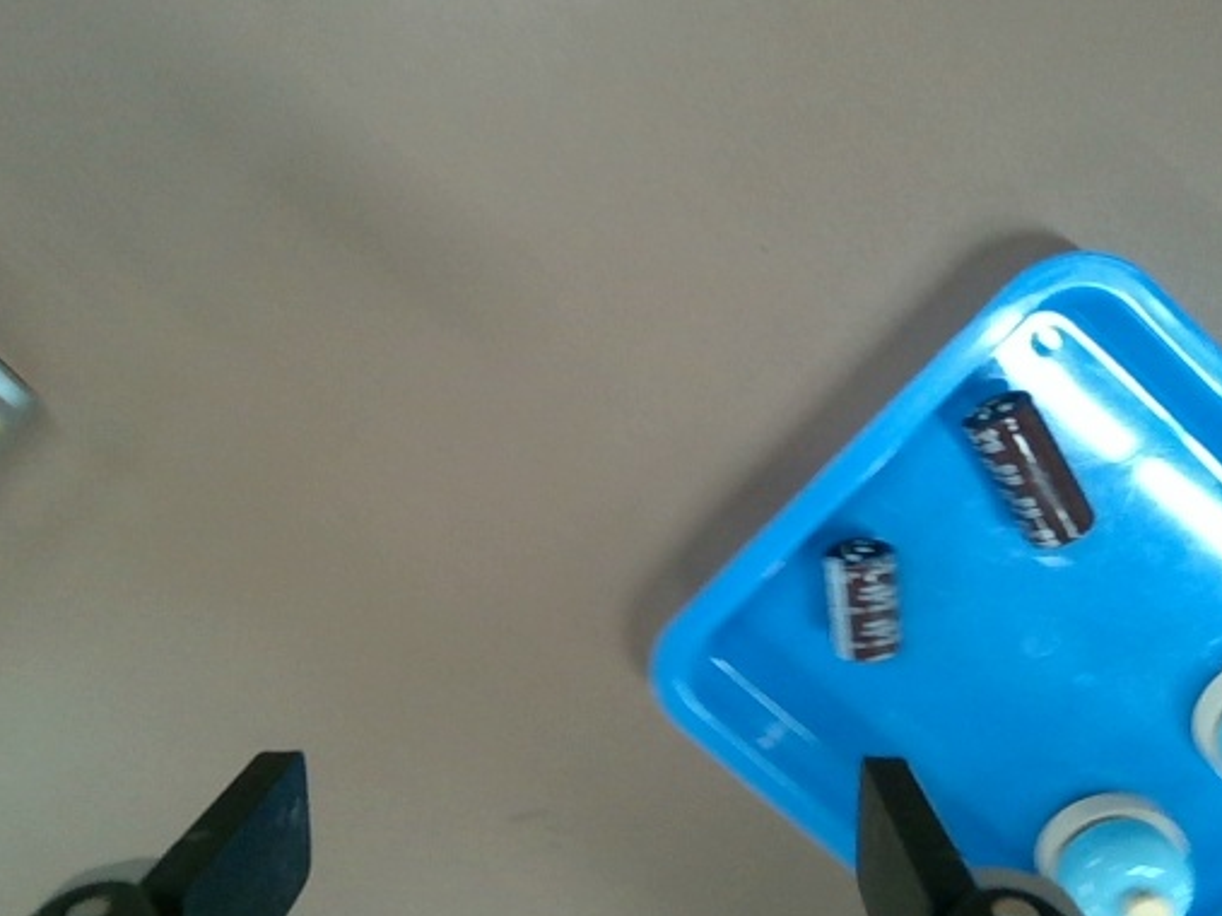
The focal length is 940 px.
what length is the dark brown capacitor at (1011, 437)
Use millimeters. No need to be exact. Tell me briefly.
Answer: The longest side of the dark brown capacitor at (1011, 437) is approximately 66 mm.
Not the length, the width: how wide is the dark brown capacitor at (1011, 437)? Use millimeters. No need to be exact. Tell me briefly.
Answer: To fit around the dark brown capacitor at (1011, 437), the fingers should spread 28 mm.
